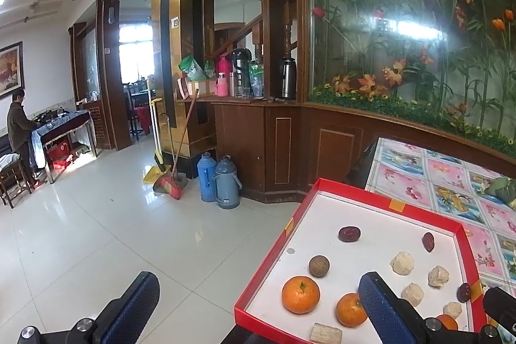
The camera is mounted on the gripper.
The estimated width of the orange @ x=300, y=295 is 3.5 centimeters.
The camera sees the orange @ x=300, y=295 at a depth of 19.6 centimeters.
